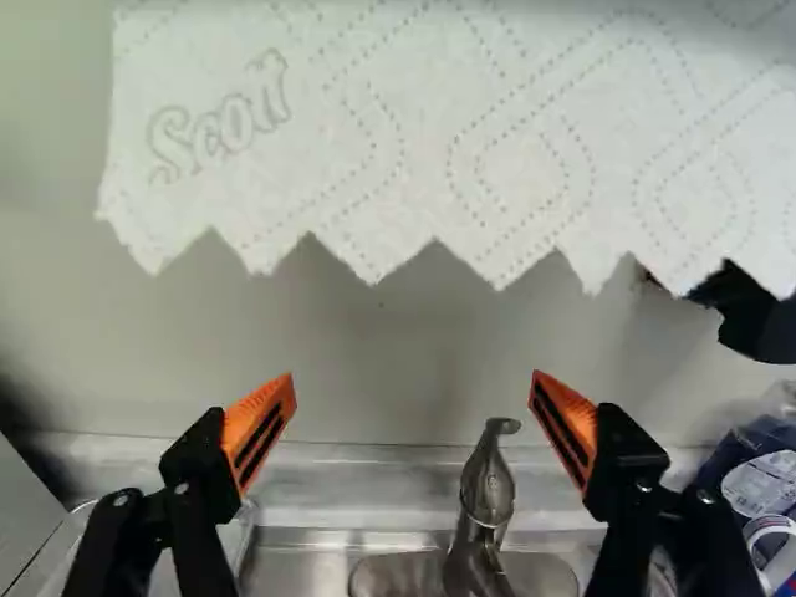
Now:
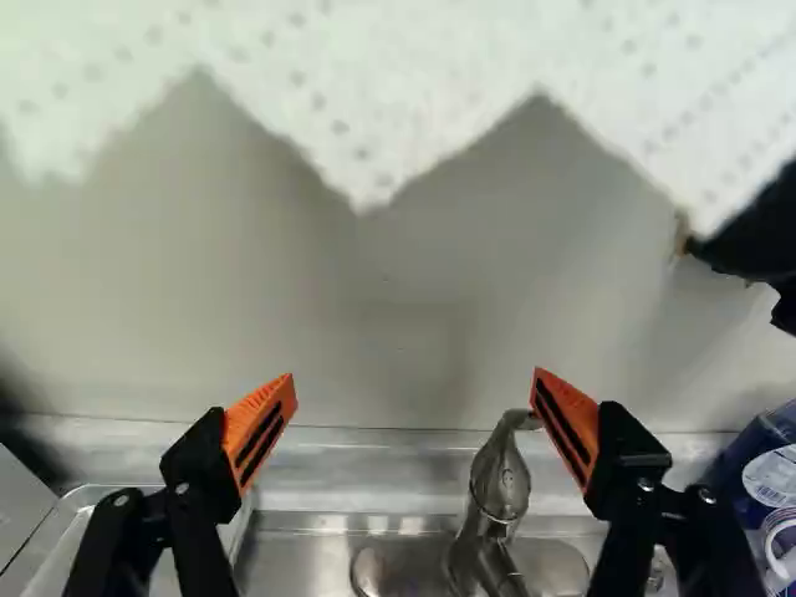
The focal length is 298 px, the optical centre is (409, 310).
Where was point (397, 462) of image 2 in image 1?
[393, 477]
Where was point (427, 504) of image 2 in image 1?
[420, 519]
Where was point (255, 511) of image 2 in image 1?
[257, 527]
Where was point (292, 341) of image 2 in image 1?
[297, 360]
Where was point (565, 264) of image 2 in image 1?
[540, 291]
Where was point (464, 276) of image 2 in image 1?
[452, 302]
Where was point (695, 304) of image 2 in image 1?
[660, 325]
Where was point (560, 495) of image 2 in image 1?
[550, 511]
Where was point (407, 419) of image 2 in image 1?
[402, 435]
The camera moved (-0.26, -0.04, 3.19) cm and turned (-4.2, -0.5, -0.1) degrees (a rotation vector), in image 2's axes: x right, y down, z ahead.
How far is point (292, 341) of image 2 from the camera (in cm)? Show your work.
Same point in image 1: (297, 360)
Lens distortion: small
Corrected for the turn = (297, 360) rotated by (4.2, 0.5, 0.1) degrees = (301, 337)
Disparity in x = 301 - 292 = 9 px, too small to triangulate
Estimated depth ≈ 29.4 cm
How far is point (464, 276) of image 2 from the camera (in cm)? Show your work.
Same point in image 1: (452, 302)
Lens distortion: small
Corrected for the turn = (452, 302) rotated by (4.2, 0.5, 0.1) degrees = (455, 280)
Disparity in x = 455 - 464 = -9 px, too small to triangulate
Estimated depth ≈ 25.8 cm
